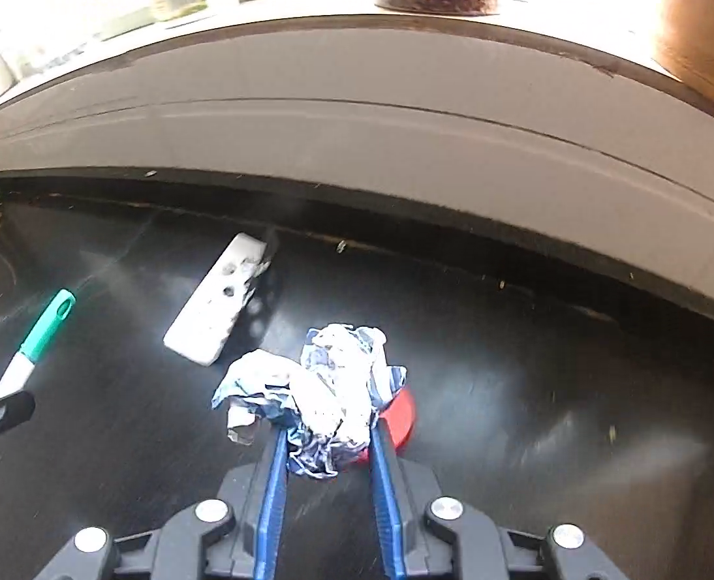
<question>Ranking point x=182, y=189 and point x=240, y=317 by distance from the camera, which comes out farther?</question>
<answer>point x=182, y=189</answer>
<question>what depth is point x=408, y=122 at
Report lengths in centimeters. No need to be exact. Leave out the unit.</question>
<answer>23</answer>
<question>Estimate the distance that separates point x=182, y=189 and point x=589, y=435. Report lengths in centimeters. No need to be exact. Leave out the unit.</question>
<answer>38</answer>
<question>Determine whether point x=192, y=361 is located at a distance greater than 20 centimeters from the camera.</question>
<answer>Yes</answer>
